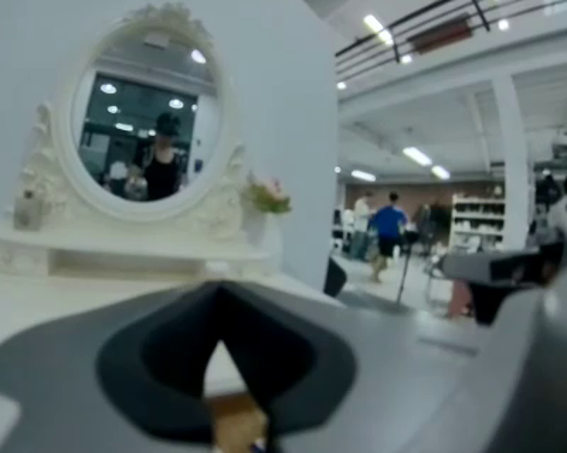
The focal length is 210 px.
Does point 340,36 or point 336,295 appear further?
point 340,36

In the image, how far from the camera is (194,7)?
0.45 metres

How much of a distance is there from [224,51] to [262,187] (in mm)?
502

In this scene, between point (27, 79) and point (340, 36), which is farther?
point (340, 36)

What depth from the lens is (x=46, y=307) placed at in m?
0.22

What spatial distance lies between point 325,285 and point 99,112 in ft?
4.00

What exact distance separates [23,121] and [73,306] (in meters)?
0.49

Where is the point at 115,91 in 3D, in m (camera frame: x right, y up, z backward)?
(-0.454, 0.369, -0.387)

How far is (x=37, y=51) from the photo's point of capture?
7.38 inches

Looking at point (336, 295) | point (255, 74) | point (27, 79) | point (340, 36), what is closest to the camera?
point (27, 79)

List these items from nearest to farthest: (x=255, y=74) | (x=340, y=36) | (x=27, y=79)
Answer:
(x=27, y=79)
(x=255, y=74)
(x=340, y=36)

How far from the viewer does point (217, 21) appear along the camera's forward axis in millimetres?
515

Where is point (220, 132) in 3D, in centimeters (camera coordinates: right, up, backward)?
(-18.5, 28.9, -59.1)

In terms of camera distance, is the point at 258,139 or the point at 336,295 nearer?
the point at 258,139

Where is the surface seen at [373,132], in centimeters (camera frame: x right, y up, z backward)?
(184.1, 173.6, -397.0)

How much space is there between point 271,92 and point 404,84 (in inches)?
102.18

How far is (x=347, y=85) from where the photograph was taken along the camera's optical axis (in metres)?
2.73

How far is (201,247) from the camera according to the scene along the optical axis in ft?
1.80

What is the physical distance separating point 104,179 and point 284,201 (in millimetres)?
554

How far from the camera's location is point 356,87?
8.741 ft

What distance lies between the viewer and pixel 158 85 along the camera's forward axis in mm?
465

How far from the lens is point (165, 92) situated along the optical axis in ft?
1.59

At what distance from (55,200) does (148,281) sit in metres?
0.32
